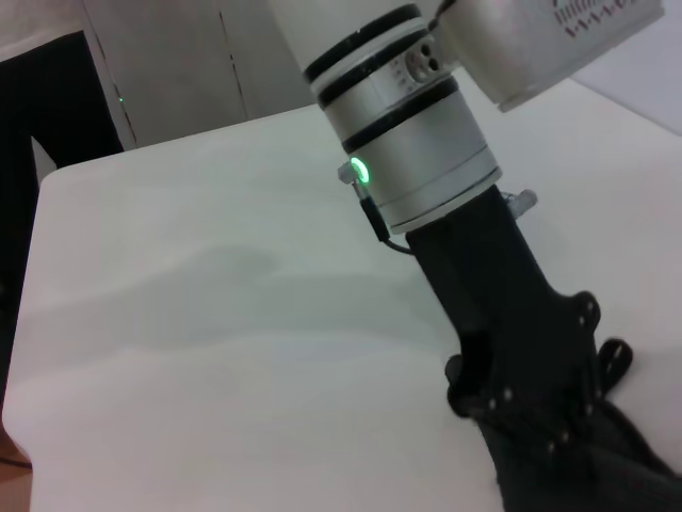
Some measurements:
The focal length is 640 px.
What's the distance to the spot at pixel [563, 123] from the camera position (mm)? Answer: ~649 mm
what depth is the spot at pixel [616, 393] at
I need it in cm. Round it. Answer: ~37 cm
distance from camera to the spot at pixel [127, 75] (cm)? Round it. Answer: ~200 cm
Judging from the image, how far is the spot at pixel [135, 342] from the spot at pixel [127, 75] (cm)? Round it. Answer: ~174 cm
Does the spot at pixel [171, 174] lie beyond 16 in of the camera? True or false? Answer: true
